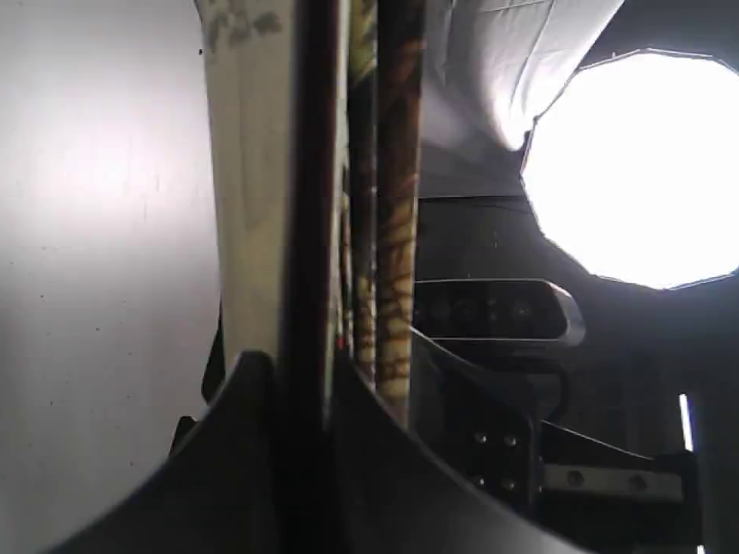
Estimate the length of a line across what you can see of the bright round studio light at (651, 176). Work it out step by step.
Physical span ≈ 95.8 cm
Edge pixels: (651, 51), (651, 286)
Apparent span = 286 - 51 = 235 px
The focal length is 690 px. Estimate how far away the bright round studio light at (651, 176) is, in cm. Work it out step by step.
Distance from the camera = focal length × physical span / apparent span = 690 × 95.8 / 235 = 281.3 cm
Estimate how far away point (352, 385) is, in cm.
10.3
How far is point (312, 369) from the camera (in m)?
0.10
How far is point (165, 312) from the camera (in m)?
0.51
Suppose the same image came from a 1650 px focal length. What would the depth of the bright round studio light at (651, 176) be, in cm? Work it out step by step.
Distance from the camera = focal length × physical span / apparent span = 1650 × 95.8 / 235 = 672.6 cm
